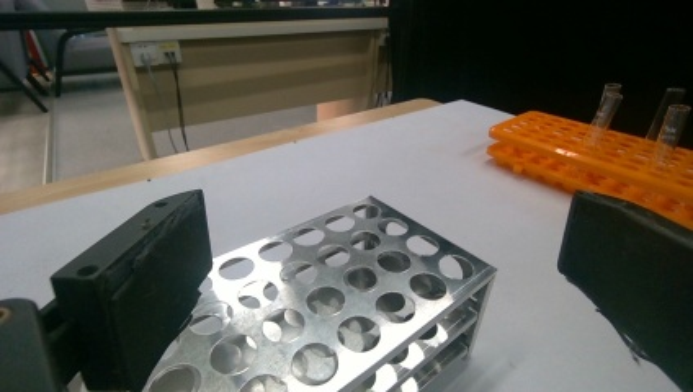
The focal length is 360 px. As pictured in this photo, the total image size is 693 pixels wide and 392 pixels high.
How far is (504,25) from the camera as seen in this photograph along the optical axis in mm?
1206

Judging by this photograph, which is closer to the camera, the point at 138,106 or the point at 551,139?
the point at 551,139

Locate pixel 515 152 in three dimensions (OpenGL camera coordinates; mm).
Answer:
(217, 54, -448)

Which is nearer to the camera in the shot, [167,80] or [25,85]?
[167,80]

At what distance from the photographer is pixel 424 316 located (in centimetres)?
16.3

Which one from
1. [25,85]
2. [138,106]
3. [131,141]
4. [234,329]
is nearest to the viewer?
[234,329]

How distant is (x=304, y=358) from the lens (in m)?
0.143

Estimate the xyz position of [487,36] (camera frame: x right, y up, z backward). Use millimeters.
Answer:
(519, 575, -1277)

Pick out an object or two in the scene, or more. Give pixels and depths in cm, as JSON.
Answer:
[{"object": "metal rack", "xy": [344, 294], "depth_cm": 17.1}]

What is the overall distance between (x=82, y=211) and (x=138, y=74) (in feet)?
4.016

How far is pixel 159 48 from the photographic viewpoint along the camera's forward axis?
4.394 feet

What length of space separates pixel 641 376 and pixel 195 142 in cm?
224.7

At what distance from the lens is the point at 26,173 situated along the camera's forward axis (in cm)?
185.1

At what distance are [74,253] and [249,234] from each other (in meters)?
0.146

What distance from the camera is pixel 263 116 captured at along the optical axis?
8.415 feet

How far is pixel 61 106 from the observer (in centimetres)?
286.3

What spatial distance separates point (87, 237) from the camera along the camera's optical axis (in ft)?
1.048

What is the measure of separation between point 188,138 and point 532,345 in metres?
2.298
